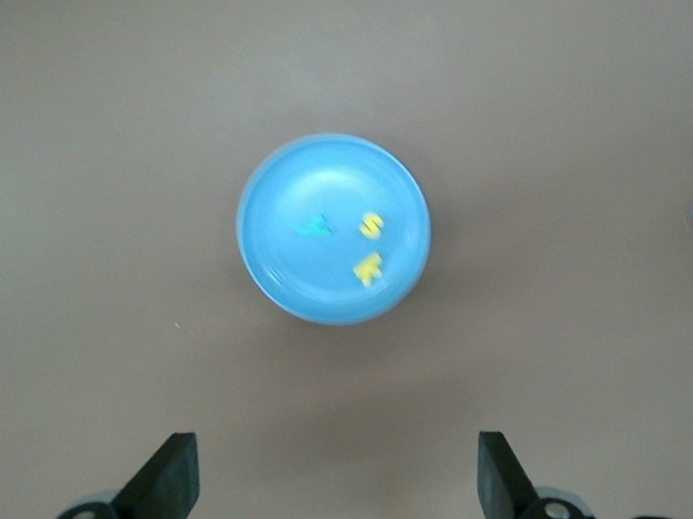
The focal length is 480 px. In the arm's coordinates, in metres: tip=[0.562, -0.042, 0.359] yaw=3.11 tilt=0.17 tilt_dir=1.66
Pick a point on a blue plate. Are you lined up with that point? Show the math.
Blue plate: at (334, 225)
Spot straight below the gripper: (352, 233)
Gap right in the picture ≈ -0.018 m
Gap up in the picture ≈ 0.009 m
Picture right, in the arm's axes = (cos(yaw), sin(yaw)) = (cos(3.11), sin(3.11)) = (-1.000, 0.032)
Picture up, in the arm's axes = (-sin(yaw), cos(yaw)) = (-0.032, -1.000)
Move = gap right × picture right + gap up × picture up = -0.018 × (-1.000, 0.032) + 0.009 × (-0.032, -1.000) = (0.018, -0.010) m
New position = tip + move = (0.562, -0.042) + (0.018, -0.010) = (0.580, -0.052) m
Length of the move = √(0.018² + (-0.010)²) = 0.021 m
Lined up (within 0.02 m)? 0.021 ≥ 0.02, so no
